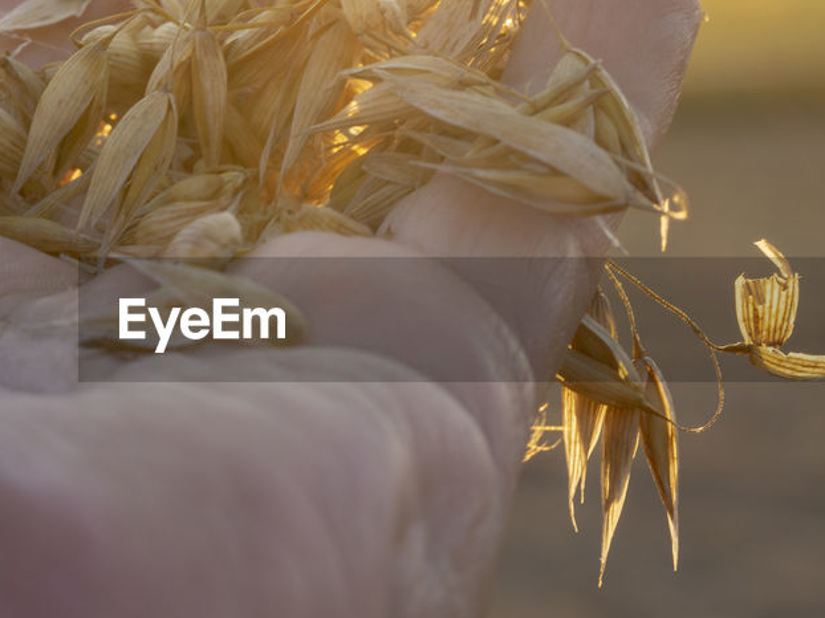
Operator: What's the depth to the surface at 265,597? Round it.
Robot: ~6 inches
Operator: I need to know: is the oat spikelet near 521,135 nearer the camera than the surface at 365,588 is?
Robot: no
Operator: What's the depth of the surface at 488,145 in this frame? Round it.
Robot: ~8 inches
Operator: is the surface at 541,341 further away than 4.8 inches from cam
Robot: yes
